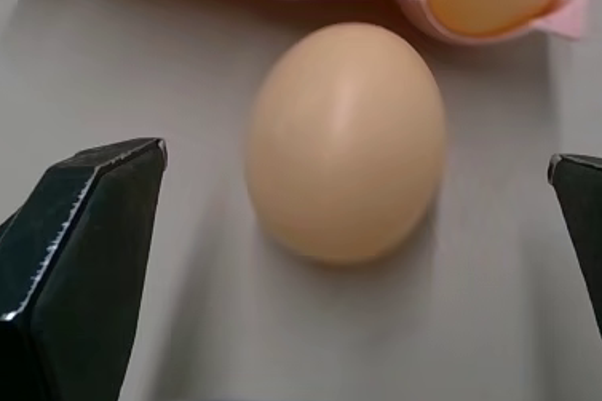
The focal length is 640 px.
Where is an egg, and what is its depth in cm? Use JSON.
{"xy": [347, 127], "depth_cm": 11.0}
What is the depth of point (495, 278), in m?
0.128
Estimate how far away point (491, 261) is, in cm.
13.0
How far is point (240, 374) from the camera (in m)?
0.116
